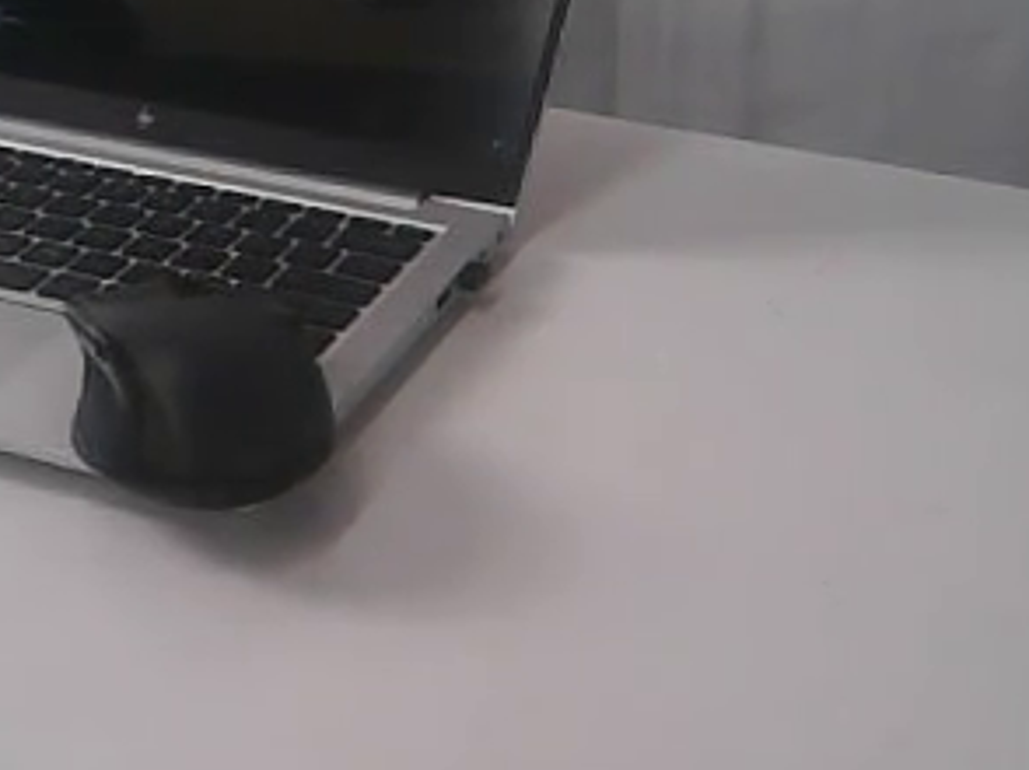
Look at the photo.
- lens-to-black mouse distance: 17.2 in.
- the black mouse grip opening: 2.5 in.
- real distance the black mouse at pixel 204,411 to the laptop at pixel 194,40: 10.0 in.
